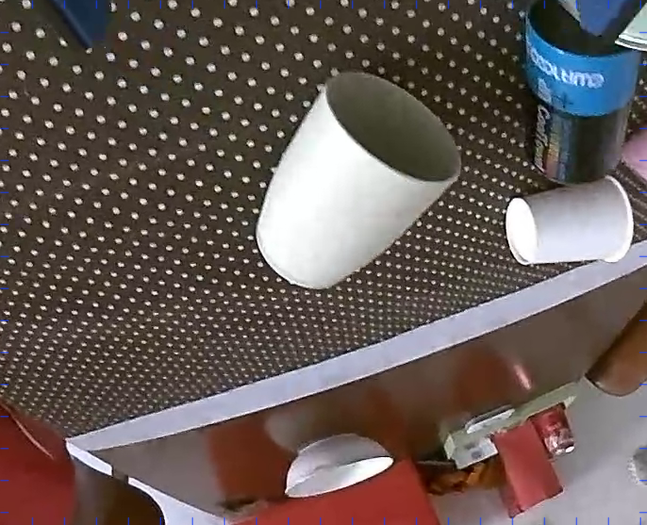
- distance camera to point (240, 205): 0.358 m
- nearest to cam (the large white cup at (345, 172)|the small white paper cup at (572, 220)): The large white cup
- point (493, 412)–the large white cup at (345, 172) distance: 0.928 m
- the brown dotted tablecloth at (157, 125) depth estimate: 0.287 m
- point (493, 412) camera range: 1.070 m
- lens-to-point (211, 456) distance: 0.765 m
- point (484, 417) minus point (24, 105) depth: 0.820 m
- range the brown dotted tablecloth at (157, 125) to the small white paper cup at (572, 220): 0.316 m
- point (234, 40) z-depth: 0.259 m
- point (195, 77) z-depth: 0.270 m
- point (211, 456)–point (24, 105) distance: 0.622 m
